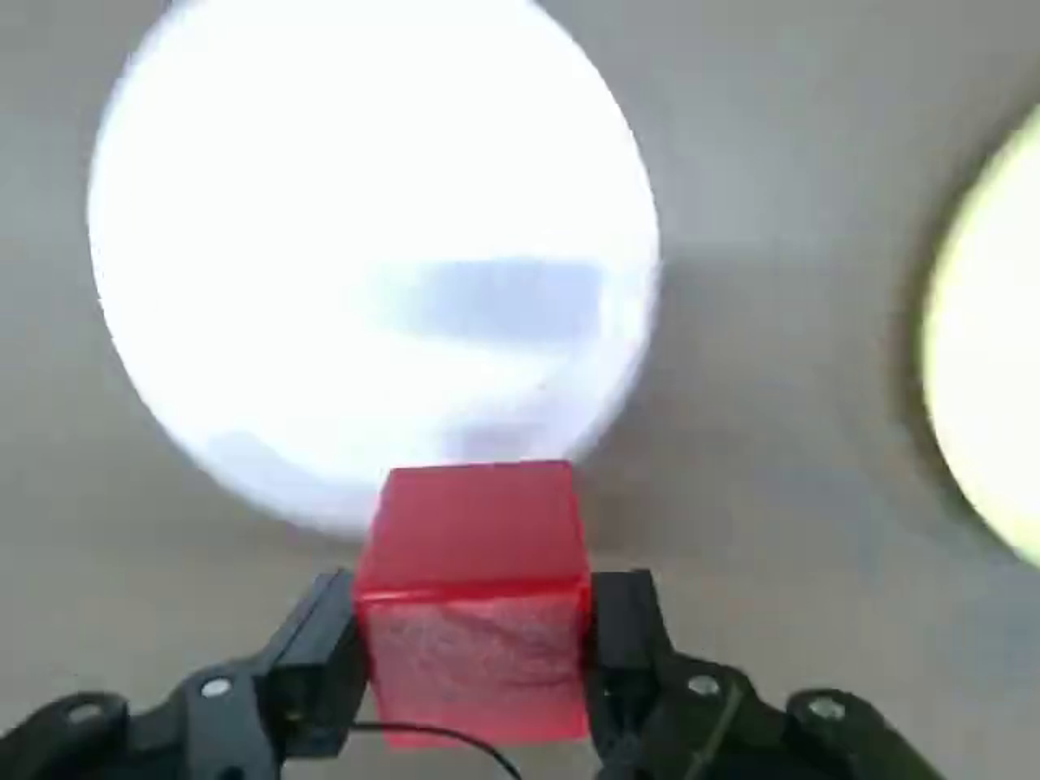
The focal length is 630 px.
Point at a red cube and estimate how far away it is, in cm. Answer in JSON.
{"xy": [475, 584], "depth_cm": 11.7}
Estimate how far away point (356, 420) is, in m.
0.23
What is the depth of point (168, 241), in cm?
21.6
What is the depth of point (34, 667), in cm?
26.2
